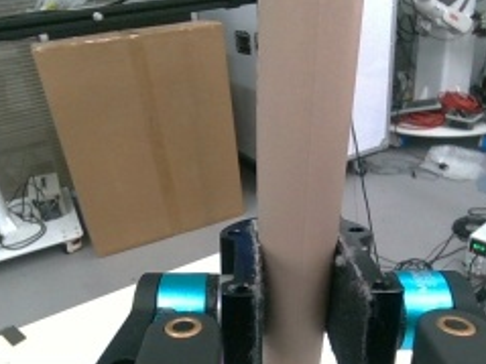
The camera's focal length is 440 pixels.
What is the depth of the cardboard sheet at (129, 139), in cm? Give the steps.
Physical size ≈ 74.6 cm
Opposite edges: (63, 150), (232, 124)
Size in pixels = √((232 - 63)² + (150 - 124)²) = 171 px
Depth = focal length × physical size / size in pixels = 440 × 74.6 / 171 = 192.0 cm
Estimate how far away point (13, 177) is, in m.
2.32
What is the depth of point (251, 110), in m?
2.35
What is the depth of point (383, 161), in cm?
269.8
